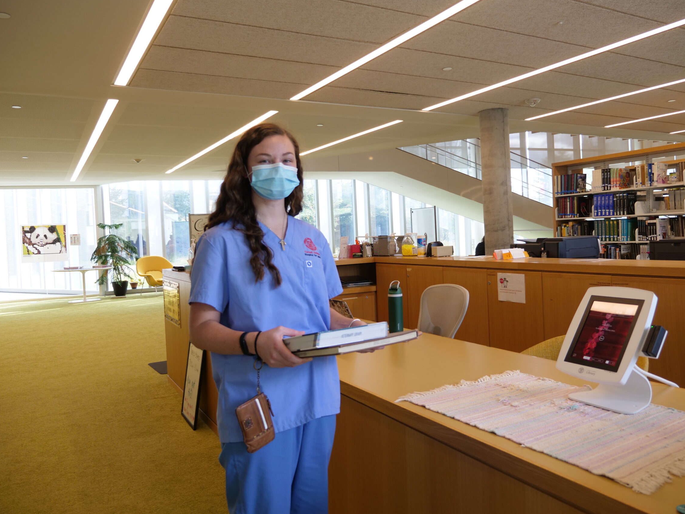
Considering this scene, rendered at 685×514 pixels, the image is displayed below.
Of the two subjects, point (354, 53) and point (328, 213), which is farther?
point (328, 213)

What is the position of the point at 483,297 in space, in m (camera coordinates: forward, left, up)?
(4.72, -1.27, -0.37)

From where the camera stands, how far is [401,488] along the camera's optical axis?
1.58 metres

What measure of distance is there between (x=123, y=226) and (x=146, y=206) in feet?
2.54

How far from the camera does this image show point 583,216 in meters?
8.17

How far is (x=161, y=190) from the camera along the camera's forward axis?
13987 mm

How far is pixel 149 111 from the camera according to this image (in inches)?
252

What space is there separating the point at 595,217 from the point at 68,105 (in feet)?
24.1

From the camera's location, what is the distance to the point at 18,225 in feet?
44.6

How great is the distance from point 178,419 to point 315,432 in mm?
3023

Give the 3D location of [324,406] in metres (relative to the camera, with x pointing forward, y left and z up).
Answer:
(1.45, 0.05, -0.41)

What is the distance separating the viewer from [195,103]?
6.10m

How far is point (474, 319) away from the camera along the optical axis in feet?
15.9

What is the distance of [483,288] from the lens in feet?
15.4

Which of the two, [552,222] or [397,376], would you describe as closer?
[397,376]

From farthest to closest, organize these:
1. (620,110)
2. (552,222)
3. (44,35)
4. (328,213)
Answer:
(328,213), (552,222), (620,110), (44,35)

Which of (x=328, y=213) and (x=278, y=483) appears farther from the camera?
(x=328, y=213)

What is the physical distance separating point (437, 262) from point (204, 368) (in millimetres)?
2518

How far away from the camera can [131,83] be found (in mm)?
5271

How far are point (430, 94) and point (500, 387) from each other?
5.21 meters

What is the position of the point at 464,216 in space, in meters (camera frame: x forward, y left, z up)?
(14.00, -3.29, 1.10)

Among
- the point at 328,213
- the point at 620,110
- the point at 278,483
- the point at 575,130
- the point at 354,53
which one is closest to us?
the point at 278,483

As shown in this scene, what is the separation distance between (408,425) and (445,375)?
41 centimetres
